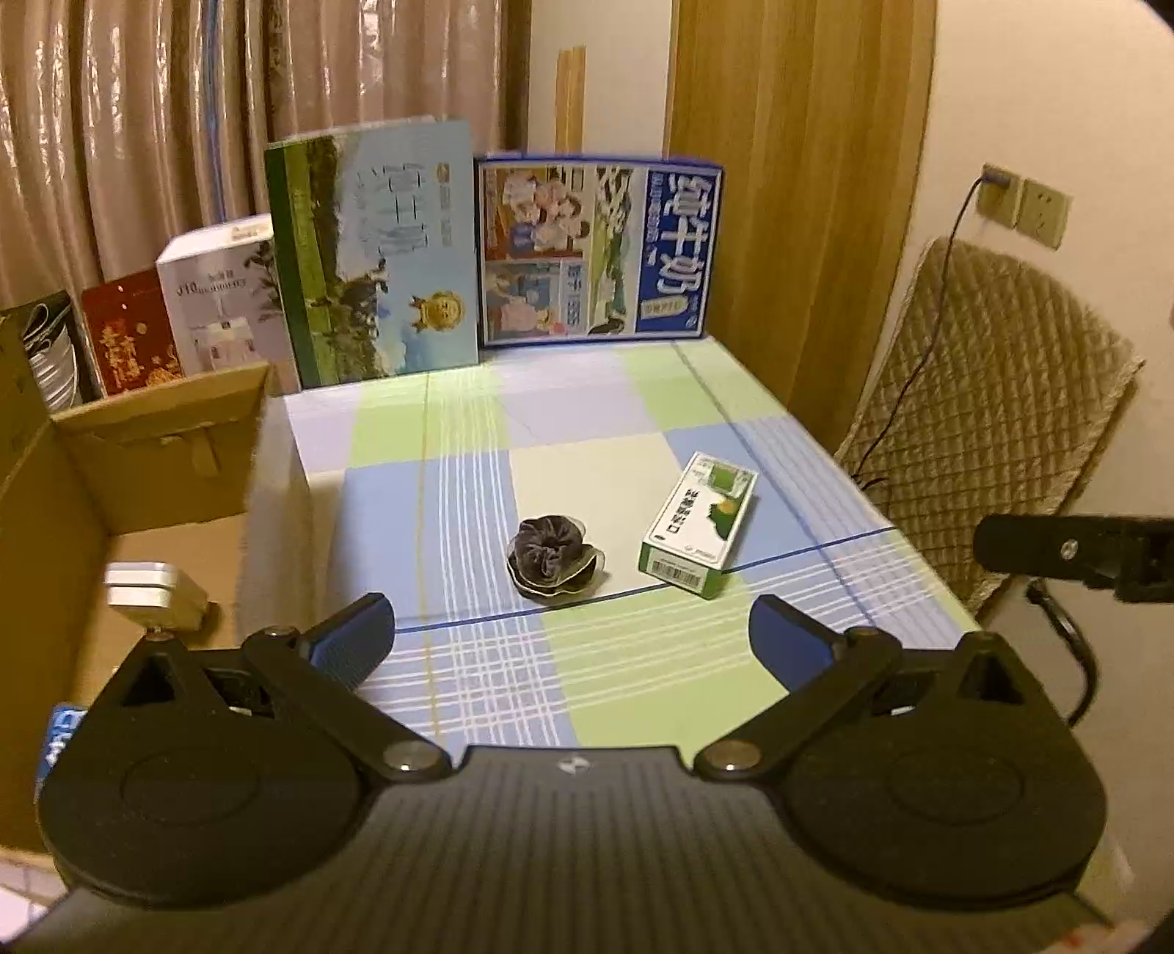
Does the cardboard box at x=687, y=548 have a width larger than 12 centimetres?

Nope.

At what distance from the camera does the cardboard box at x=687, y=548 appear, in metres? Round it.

Approximately 0.35 metres.

